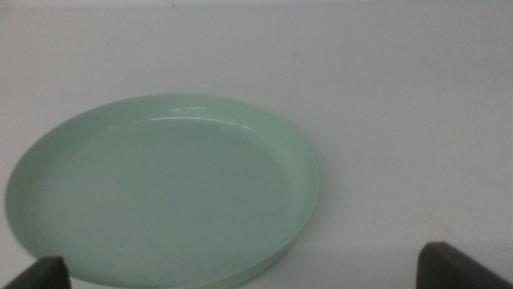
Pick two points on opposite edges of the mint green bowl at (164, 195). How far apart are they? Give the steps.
Real span ≈ 17.6 cm
Opposite edges: (5, 197), (317, 197)
Span in the image = 317 - 5 = 312 px
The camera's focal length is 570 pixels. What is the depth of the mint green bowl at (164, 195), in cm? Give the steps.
Distance = focal length · real span / span in the image = 570 · 17.6 / 312 = 32.2 cm
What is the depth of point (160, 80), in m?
0.472
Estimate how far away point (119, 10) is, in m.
0.604
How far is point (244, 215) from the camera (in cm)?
32.4
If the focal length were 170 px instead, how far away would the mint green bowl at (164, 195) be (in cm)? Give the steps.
Distance = focal length · real span / span in the image = 170 · 17.6 / 312 = 9.6 cm
